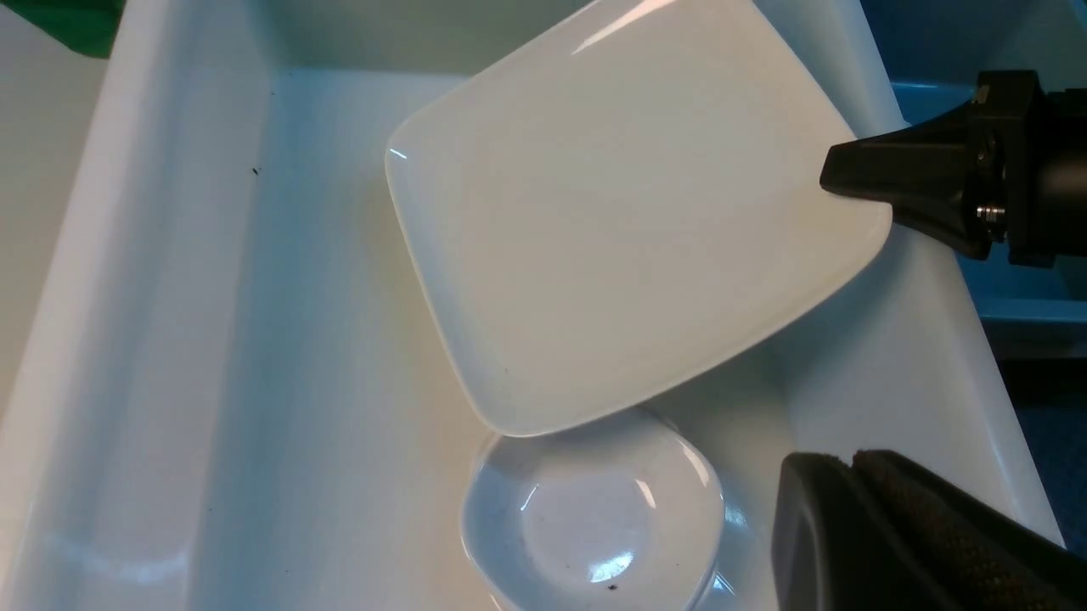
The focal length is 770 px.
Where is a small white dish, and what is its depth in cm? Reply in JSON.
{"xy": [594, 512], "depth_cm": 42.6}
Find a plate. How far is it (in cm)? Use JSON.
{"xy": [628, 232], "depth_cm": 37.8}
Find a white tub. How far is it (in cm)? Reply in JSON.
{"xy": [243, 434], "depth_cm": 42.4}
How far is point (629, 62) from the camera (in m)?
0.407
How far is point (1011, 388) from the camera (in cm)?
50.4
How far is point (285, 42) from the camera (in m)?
0.528
